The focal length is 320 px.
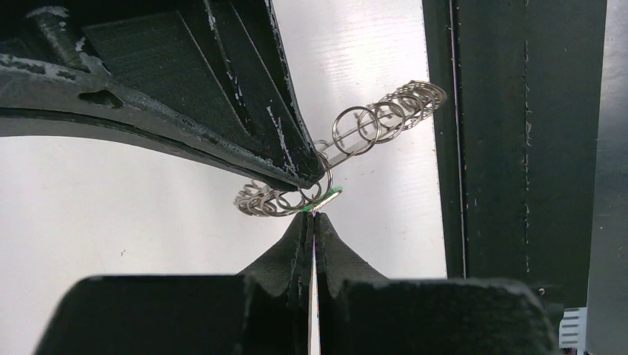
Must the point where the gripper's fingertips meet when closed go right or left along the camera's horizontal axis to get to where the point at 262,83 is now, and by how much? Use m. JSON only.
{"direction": "left", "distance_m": 0.019}

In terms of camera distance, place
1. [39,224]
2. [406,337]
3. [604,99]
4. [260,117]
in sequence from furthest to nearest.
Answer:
1. [39,224]
2. [604,99]
3. [260,117]
4. [406,337]

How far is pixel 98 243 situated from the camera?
0.435 meters

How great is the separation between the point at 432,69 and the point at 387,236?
0.618 feet

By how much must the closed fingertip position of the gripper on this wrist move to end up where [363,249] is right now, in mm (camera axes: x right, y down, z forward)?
(56, 64, 235)

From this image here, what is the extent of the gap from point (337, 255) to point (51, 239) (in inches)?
20.47

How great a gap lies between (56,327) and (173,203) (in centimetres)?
40.2

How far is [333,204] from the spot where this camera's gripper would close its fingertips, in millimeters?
225

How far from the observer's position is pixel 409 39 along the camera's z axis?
316 millimetres

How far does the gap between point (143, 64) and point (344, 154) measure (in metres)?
0.273

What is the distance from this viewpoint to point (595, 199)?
335 millimetres

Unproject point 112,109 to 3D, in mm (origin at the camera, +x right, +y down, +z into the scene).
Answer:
(-53, -18, 82)

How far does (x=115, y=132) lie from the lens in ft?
0.296

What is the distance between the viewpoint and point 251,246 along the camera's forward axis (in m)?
0.404

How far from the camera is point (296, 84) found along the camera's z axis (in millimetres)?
342

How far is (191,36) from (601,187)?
0.409m

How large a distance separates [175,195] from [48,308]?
301mm

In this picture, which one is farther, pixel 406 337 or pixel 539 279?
pixel 539 279

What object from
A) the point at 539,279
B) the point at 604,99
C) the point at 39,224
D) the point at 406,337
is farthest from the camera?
the point at 39,224

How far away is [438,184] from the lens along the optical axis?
35.2cm

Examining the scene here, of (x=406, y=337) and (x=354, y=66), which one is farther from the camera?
(x=354, y=66)

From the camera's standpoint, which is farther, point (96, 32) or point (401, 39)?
point (401, 39)

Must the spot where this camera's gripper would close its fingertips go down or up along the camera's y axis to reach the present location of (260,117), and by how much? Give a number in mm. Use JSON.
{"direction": "up", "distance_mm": 42}

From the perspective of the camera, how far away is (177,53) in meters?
0.102

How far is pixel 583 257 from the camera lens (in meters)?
0.352

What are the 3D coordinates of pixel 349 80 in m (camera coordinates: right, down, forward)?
(0.032, -0.104, 0.334)

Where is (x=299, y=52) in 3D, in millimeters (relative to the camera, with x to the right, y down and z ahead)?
(-20, -132, 333)
